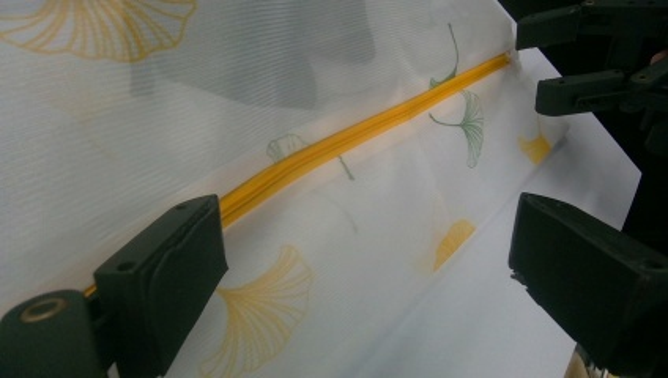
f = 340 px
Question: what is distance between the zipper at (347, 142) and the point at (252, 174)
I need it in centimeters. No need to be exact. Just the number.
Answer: 5

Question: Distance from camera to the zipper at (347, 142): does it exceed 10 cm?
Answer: Yes

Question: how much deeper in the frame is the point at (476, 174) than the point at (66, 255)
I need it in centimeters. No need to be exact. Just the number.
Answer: 15

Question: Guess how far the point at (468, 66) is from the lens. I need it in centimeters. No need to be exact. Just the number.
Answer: 25

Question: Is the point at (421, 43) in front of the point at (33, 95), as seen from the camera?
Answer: No

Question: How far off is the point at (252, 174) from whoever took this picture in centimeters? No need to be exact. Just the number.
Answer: 15

